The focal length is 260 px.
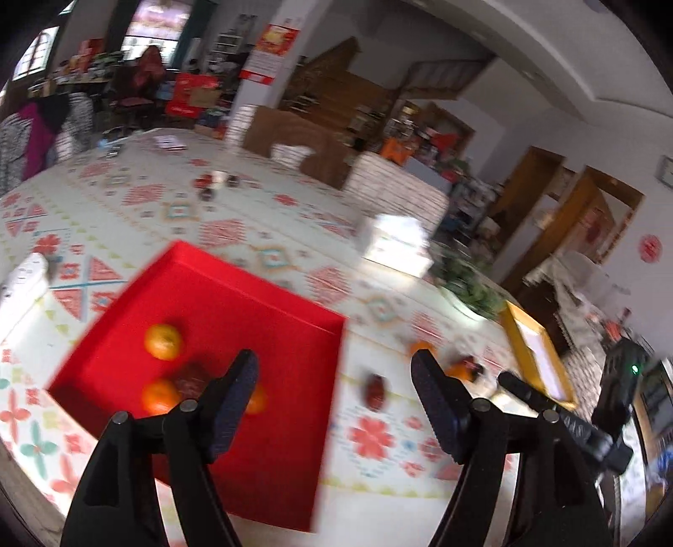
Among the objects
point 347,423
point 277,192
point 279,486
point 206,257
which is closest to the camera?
point 279,486

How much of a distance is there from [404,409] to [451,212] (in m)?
4.142

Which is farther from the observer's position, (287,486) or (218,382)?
(287,486)

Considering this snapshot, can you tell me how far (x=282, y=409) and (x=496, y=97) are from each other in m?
5.119

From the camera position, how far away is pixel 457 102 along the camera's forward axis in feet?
11.437

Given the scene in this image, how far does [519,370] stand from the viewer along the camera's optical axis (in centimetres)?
47.2

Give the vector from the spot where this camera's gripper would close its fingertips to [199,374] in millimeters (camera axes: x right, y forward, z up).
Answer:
(-112, 52, -40)

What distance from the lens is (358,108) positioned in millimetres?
3236

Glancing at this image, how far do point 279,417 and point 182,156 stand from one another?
626mm

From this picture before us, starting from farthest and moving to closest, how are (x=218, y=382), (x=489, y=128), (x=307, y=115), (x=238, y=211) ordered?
(x=489, y=128), (x=307, y=115), (x=238, y=211), (x=218, y=382)

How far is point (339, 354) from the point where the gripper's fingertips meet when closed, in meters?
0.147

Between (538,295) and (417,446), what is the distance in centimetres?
193.9

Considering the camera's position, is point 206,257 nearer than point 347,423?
No

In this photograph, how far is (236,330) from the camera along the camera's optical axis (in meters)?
0.264

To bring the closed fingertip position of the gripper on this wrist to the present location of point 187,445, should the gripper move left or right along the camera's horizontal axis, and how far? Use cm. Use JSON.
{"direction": "left", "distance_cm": 4.4}

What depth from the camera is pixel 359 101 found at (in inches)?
127.97

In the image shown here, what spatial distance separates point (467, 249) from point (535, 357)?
3.255 meters

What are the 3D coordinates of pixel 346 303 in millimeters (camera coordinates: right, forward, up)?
(16, 384, -29)

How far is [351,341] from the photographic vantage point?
0.332 meters

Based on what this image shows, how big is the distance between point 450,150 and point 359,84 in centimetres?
196.0

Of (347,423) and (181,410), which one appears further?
(347,423)

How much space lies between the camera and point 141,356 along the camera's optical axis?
188 millimetres

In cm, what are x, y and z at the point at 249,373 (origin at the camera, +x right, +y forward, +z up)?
(-3.9, 10.7, -4.0)

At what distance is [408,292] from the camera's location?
0.487 m

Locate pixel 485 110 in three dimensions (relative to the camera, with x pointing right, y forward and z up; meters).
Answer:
(2.759, 3.358, 3.196)

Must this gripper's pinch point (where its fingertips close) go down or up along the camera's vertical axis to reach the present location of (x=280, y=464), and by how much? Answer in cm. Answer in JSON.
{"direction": "down", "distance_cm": 12.2}

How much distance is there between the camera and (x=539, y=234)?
229.0cm
